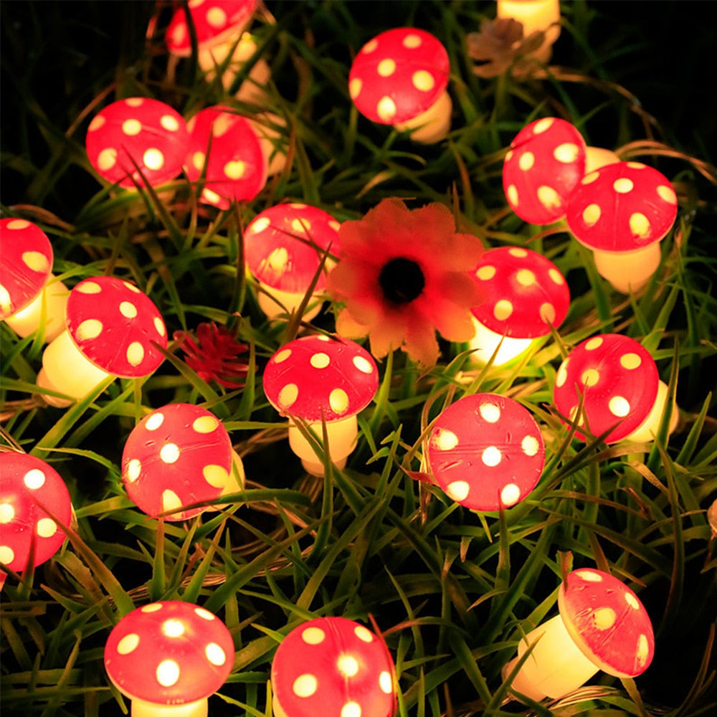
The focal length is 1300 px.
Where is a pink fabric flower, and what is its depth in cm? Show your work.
Position in the image: (406, 279)
Endpoints: (393, 199), (421, 363)
Apparent size = √((421 - 393)² + (363 - 199)²) = 166 px
Actual size ≈ 4.4 cm
Distance from the camera = focal length × actual size / apparent size = 1300 × 4.4 / 166 = 34.5 cm
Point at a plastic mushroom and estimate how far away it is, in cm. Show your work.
Position in the image: (584, 638)
Endpoints: (511, 690), (639, 599)
Apparent size = √((639 - 511)² + (690 - 599)²) = 157 px
Actual size ≈ 3.6 cm
Distance from the camera = focal length × actual size / apparent size = 1300 × 3.6 / 157 = 29.8 cm
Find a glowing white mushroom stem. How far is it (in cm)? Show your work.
Position in the image: (550, 663)
Endpoints: (510, 689), (576, 645)
Apparent size = √((576 - 510)² + (689 - 645)²) = 79 px
Actual size ≈ 1.9 cm
Distance from the camera = focal length × actual size / apparent size = 1300 × 1.9 / 79 = 31.3 cm
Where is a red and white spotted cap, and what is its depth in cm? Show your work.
Position in the image: (169, 653)
Endpoints: (105, 656), (232, 650)
Apparent size = √((232 - 105)² + (656 - 650)²) = 127 px
Actual size ≈ 2.9 cm
Distance from the camera = focal length × actual size / apparent size = 1300 × 2.9 / 127 = 29.7 cm
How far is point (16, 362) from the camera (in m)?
0.378
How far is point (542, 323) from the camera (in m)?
0.358
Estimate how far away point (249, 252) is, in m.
0.369
